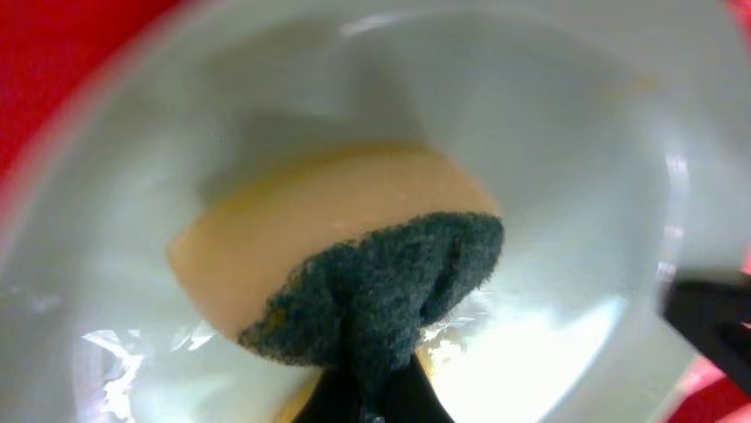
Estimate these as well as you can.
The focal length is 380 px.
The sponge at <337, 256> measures 5.0 cm across.
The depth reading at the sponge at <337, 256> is 7.5 cm.
